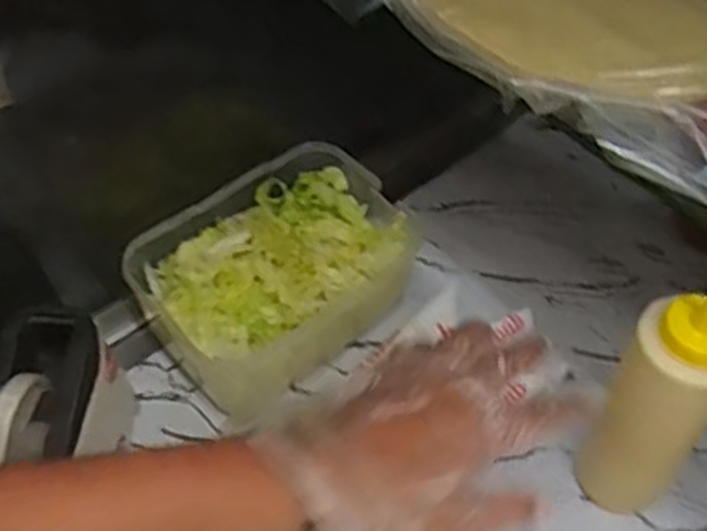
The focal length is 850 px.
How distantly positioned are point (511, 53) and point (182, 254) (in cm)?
28.6

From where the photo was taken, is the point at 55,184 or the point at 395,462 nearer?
the point at 395,462

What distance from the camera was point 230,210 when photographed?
0.643 meters

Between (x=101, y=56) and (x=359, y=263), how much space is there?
11.82 inches

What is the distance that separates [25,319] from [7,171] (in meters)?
0.213

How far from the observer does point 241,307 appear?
1.929 feet

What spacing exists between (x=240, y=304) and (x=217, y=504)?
21.6 centimetres

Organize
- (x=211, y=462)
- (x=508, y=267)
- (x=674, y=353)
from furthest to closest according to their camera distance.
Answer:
(x=508, y=267)
(x=674, y=353)
(x=211, y=462)

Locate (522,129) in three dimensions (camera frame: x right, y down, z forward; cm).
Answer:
(15.6, -12.5, 78.8)

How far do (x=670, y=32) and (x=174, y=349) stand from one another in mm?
407

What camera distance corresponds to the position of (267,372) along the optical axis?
56.6cm

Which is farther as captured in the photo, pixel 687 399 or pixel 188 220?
pixel 188 220

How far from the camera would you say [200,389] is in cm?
63.3

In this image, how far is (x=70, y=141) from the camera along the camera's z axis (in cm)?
73.4

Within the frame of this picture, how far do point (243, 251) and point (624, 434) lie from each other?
28.3 centimetres

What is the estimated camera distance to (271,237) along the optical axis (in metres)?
0.616

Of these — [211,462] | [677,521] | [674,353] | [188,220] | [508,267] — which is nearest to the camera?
[211,462]

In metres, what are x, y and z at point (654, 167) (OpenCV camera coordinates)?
(0.143, -0.047, 0.404)

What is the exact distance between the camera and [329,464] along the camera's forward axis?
39.8 centimetres

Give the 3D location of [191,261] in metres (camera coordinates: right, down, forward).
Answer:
(-0.118, -0.003, 0.621)

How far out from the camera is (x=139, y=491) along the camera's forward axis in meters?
0.384

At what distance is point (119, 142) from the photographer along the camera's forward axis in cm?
74.4

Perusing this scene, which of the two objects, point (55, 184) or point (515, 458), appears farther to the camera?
point (55, 184)
